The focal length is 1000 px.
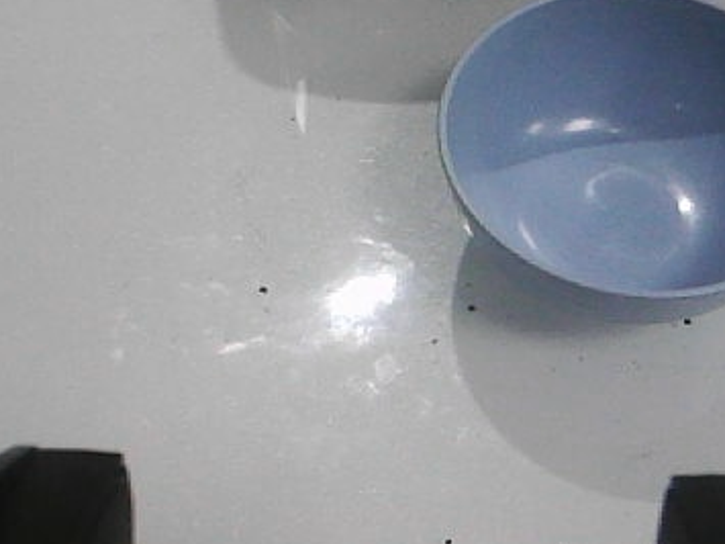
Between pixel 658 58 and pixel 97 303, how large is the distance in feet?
0.763

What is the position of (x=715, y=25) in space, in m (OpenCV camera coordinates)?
(0.130, -0.090, 0.367)

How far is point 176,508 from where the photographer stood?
1.096 ft

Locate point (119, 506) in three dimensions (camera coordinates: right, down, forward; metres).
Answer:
(-0.025, 0.024, 0.104)

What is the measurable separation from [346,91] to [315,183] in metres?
0.050

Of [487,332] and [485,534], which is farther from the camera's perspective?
[487,332]

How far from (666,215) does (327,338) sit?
139mm

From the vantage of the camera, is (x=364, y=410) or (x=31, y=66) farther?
(x=31, y=66)

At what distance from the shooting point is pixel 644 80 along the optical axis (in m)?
0.389

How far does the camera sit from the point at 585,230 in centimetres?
37.9

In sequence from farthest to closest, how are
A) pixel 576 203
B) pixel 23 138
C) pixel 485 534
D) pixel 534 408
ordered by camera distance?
pixel 23 138
pixel 576 203
pixel 534 408
pixel 485 534

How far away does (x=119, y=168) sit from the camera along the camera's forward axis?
0.413 meters

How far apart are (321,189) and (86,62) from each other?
0.126 metres

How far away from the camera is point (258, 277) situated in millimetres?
382

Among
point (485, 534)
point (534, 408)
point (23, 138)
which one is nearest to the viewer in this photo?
point (485, 534)

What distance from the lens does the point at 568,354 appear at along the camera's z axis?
1.169ft

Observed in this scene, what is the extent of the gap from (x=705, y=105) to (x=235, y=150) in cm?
18.7

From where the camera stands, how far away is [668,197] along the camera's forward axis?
38.6 cm

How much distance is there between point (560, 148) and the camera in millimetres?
398

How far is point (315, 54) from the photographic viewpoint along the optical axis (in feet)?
1.449

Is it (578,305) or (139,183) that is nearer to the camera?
(578,305)

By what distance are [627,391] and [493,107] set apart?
4.62 inches

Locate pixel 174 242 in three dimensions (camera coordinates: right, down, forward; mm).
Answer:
(-73, -11, 392)
